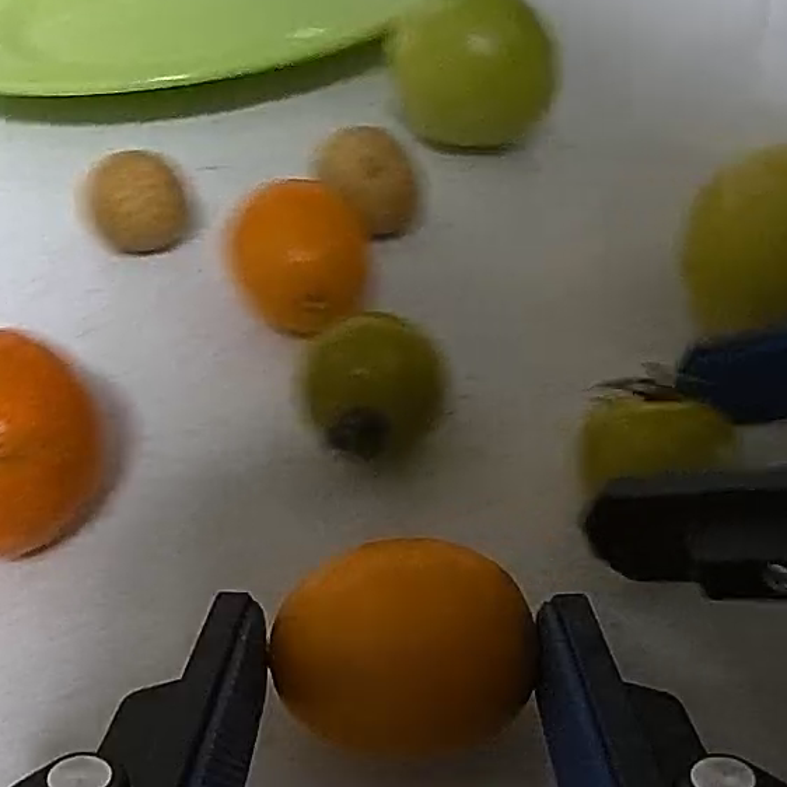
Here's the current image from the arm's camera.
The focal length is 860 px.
If the picture were gradually cropped from its left side, which of the small green fruit at (374, 378) or the brown speckled fruit at (132, 195) would survive longer?
A) the small green fruit
B) the brown speckled fruit
Answer:
A
To focus on the orange at (405, 644) instead of the brown speckled fruit at (132, 195), should a photographer set the lens farther or nearer?
A) nearer
B) farther
Answer:
A
If you tore the picture into two strips with a vertical tear separating the small green fruit at (374, 378) from the brown speckled fruit at (132, 195), which strip would the brown speckled fruit at (132, 195) be on, the right or left strip?
A) left
B) right
Answer:
A
